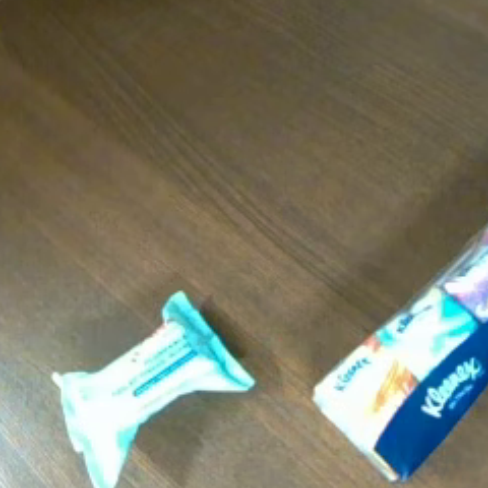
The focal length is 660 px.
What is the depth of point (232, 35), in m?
0.61
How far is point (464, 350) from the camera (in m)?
0.41
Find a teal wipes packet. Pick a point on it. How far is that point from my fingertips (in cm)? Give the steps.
Where the fingertips would meet: at (212, 406), depth ~ 9.5 cm
Teal wipes packet: at (153, 385), depth ~ 43.1 cm
Ahead = object depth - fingertip depth = 43.1 - 9.5 = 33.6 cm
Right of the fingertips ~ -4.2 cm
Down from the fingertips ~ 10.5 cm
Distance = sqrt(ahead**2 + right**2 + down**2) = sqrt(33.6**2 + (-4.2)**2 + 10.5**2) = 35.5 cm
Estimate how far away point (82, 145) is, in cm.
57.8
